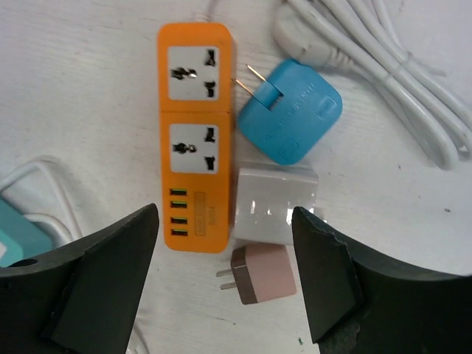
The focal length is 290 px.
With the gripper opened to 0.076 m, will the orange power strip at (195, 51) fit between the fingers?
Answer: yes
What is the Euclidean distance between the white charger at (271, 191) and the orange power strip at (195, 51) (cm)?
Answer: about 10.6 cm
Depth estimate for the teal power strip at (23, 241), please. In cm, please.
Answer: about 22.1 cm
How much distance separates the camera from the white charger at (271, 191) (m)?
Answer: about 0.205 m
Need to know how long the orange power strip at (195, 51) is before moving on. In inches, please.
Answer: about 6.2 in
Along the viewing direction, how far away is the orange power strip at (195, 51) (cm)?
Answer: about 18.5 cm
